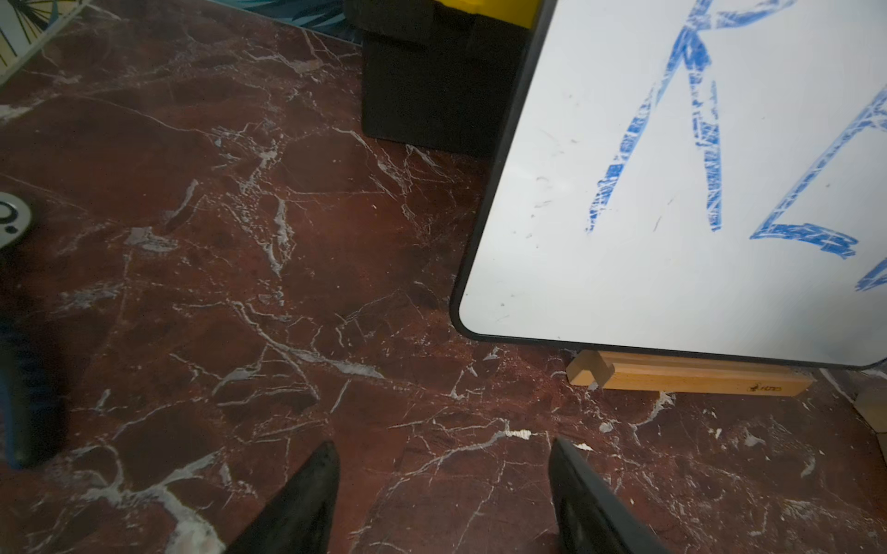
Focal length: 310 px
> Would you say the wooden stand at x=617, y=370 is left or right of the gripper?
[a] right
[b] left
a
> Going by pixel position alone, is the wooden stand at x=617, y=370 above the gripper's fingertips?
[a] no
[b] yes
b
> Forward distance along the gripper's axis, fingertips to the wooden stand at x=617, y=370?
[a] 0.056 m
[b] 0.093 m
b
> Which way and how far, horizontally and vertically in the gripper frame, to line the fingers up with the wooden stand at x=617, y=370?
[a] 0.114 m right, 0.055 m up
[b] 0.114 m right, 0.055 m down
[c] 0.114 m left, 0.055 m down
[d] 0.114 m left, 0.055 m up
b
